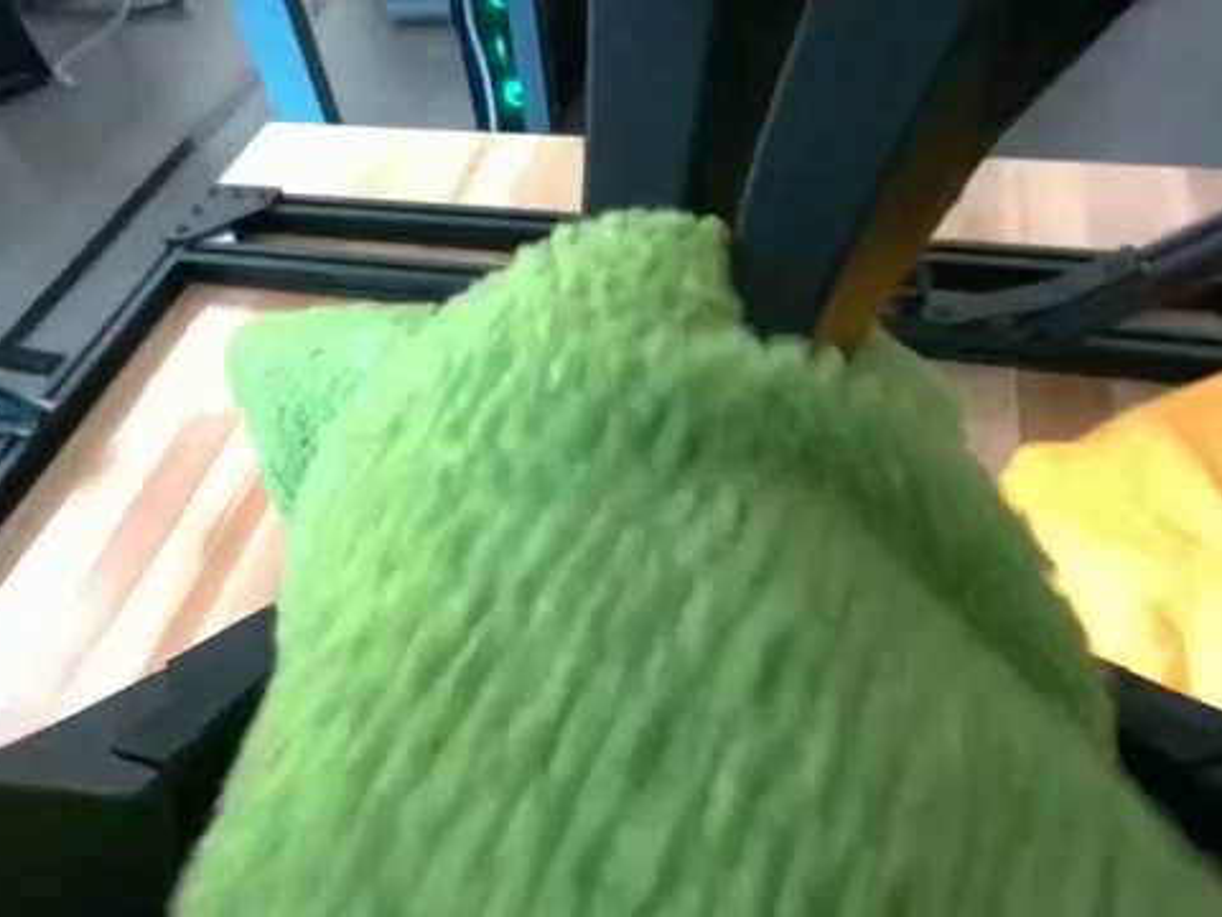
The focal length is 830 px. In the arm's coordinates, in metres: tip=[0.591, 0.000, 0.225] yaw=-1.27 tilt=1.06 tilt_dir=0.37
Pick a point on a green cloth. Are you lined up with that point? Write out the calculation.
Green cloth: at (688, 678)
Spot straight below the gripper: (632, 609)
Offset right in the picture ≈ 0.005 m
Offset up in the picture ≈ -0.034 m
Picture right, in the arm's axes = (cos(yaw), sin(yaw)) = (cos(-1.27), sin(-1.27)) = (0.296, -0.955)
Picture up, in the arm's axes = (-sin(yaw), cos(yaw)) = (0.955, 0.296)
Move = offset right × picture right + offset up × picture up = 0.005 × (0.296, -0.955) + (-0.034) × (0.955, 0.296) = (-0.031, -0.015) m
Target = tip + move = (0.591, 0.000) + (-0.031, -0.015) = (0.560, -0.015) m
Distance to move = √((-0.031)² + (-0.015)²) = 0.034 m
Lined up (within 0.02 m)? 0.034 ≥ 0.02, so no
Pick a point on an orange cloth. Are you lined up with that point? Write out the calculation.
Orange cloth: at (1192, 510)
Spot straight below the gripper: (632, 609)
Offset right in the picture ≈ 0.213 m
Offset up in the picture ≈ 0.135 m
Picture right, in the arm's axes = (cos(yaw), sin(yaw)) = (cos(-1.27), sin(-1.27)) = (0.296, -0.955)
Picture up, in the arm's axes = (-sin(yaw), cos(yaw)) = (0.955, 0.296)
Move = offset right × picture right + offset up × picture up = 0.213 × (0.296, -0.955) + 0.135 × (0.955, 0.296) = (0.192, -0.163) m
Target = tip + move = (0.591, 0.000) + (0.192, -0.163) = (0.783, -0.163) m
Distance to move = √(0.192² + (-0.163)²) = 0.252 m
Lined up (within 0.02 m)? 0.252 ≥ 0.02, so no
